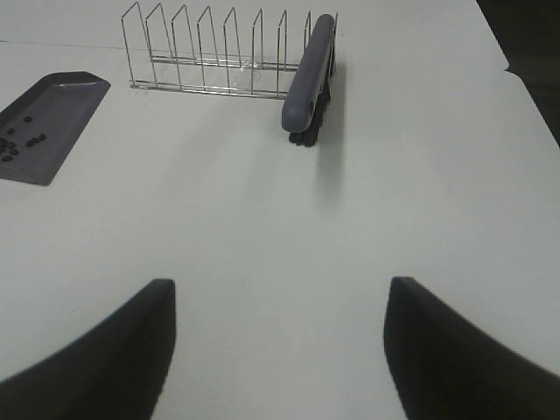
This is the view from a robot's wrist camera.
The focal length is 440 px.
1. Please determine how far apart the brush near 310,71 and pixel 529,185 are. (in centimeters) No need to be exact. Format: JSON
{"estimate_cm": 29}
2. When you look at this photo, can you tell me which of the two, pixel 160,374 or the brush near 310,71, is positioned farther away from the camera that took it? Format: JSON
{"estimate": "brush near 310,71"}
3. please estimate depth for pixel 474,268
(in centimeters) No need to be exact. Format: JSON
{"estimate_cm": 44}
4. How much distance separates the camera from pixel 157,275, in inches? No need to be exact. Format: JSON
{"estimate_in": 17}
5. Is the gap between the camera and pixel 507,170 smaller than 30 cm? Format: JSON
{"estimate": false}
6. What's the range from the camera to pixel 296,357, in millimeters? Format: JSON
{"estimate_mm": 374}
